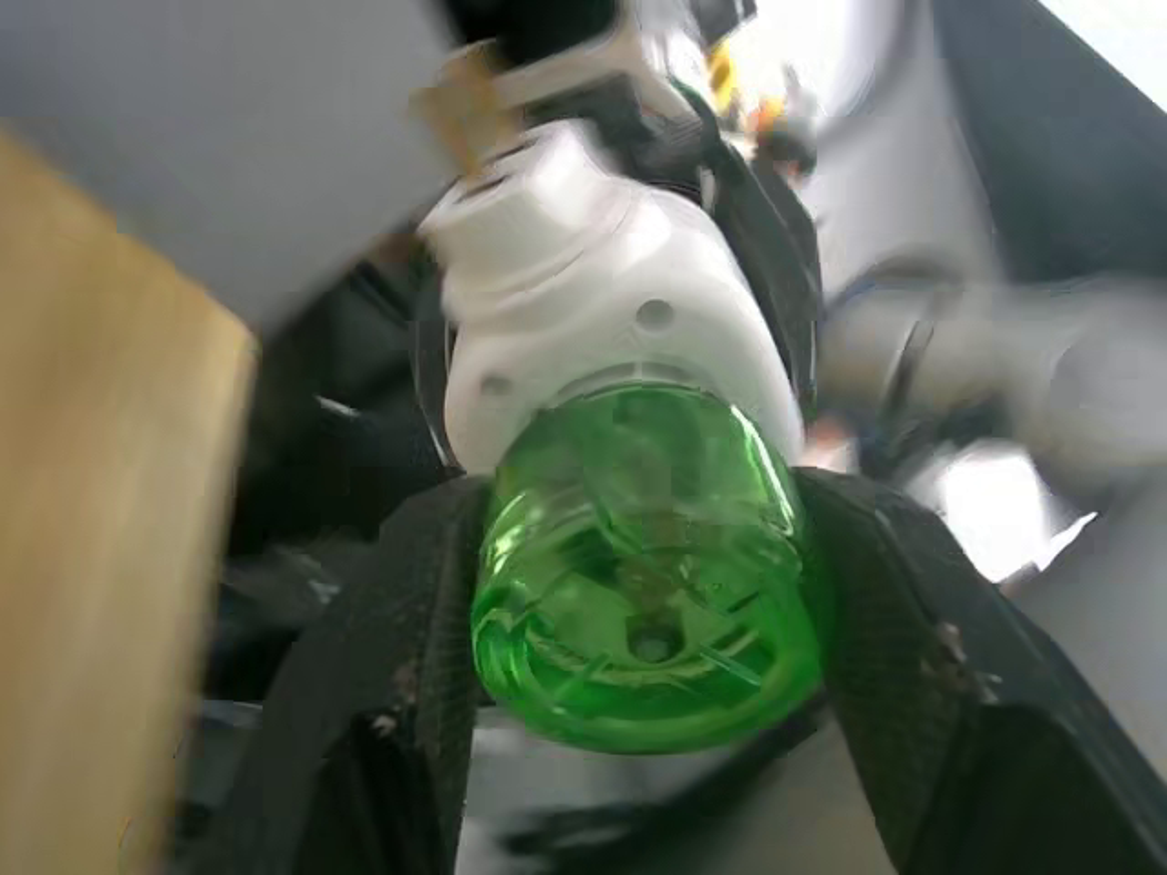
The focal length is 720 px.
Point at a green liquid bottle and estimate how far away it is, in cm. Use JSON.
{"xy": [640, 586], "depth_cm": 7.8}
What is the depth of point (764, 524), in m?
0.077
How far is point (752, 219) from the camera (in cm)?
14.8
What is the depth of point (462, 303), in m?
0.103
